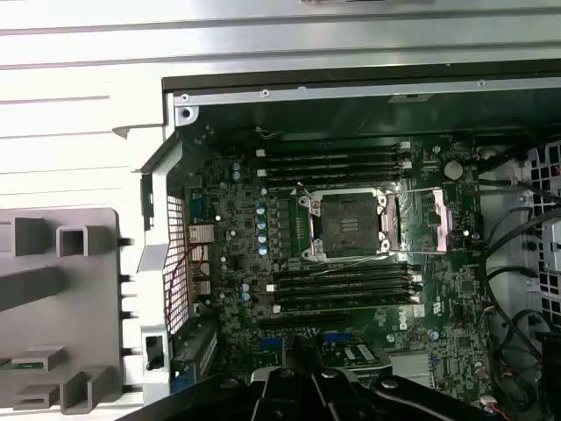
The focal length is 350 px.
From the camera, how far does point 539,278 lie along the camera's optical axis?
0.37 metres

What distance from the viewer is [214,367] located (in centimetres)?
35.0

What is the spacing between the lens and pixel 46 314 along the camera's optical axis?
0.37 meters

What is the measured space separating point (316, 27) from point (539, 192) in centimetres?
29.9

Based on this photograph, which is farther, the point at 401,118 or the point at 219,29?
the point at 219,29

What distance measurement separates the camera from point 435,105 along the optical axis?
0.832 feet

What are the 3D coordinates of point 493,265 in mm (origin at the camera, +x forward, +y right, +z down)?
(379, 236, 55)

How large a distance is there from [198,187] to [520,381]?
0.39 metres

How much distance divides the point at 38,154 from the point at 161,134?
255 millimetres

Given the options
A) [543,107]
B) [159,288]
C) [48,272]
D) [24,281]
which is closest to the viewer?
[159,288]

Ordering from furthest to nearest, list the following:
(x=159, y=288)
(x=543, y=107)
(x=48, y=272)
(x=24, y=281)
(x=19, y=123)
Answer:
(x=19, y=123), (x=48, y=272), (x=24, y=281), (x=543, y=107), (x=159, y=288)

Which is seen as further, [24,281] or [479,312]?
[479,312]

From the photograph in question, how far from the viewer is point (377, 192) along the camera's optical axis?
0.36 m

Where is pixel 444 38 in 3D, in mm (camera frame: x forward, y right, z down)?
(386, 186, -199)

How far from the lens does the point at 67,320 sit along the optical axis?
36.9 cm

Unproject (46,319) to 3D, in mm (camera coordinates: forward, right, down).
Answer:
(369, -250, 112)

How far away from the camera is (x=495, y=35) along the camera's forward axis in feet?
1.26

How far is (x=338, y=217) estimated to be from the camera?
0.36 metres

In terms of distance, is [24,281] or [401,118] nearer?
[401,118]

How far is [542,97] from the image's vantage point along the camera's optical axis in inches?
9.68

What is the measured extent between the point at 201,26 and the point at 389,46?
21.2 cm

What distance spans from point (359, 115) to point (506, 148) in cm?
22.4

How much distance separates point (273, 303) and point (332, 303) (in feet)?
0.20
